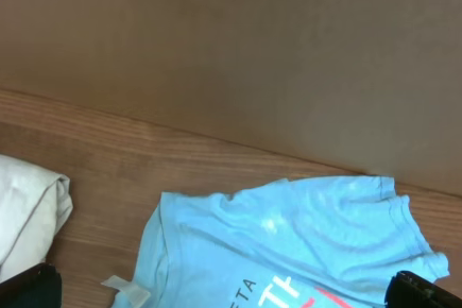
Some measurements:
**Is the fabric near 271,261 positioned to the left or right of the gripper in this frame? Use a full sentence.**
From the hand's current position, the fabric near 271,261 is to the right.

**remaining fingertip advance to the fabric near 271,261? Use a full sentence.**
The approach depth from the fingertips to the fabric near 271,261 is about 9.6 in.

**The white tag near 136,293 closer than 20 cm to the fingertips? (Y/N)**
N

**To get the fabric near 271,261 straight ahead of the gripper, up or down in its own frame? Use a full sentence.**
In the gripper's own frame, pointing straight at the fabric near 271,261 requires the gripper to move down.

